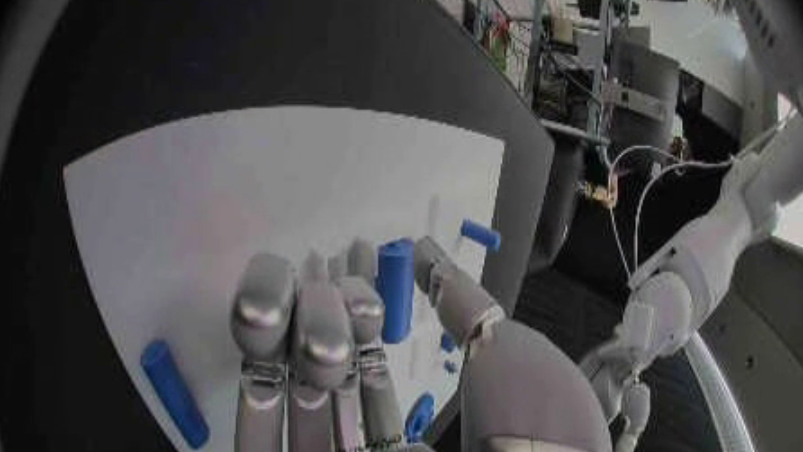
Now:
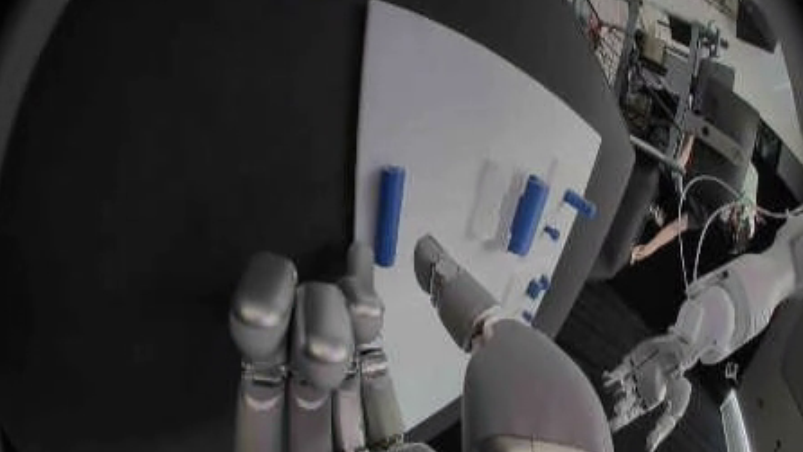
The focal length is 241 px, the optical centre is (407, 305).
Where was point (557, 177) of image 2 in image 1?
[446, 215]
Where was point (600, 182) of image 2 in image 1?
[515, 189]
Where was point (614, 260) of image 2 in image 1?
[551, 246]
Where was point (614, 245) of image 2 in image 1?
[547, 235]
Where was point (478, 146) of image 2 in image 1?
[289, 248]
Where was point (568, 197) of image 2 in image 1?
[465, 230]
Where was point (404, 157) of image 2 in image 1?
[180, 321]
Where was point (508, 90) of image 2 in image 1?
[321, 148]
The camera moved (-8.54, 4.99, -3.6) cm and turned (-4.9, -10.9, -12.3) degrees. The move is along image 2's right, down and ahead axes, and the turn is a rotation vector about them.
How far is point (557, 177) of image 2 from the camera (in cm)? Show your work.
In image 1: (446, 215)
Lens distortion: too large to triangulate
Estimated depth ≈ 24.0 cm
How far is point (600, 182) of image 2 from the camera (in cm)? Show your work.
In image 1: (515, 189)
Lens distortion: too large to triangulate
Estimated depth ≈ 34.9 cm
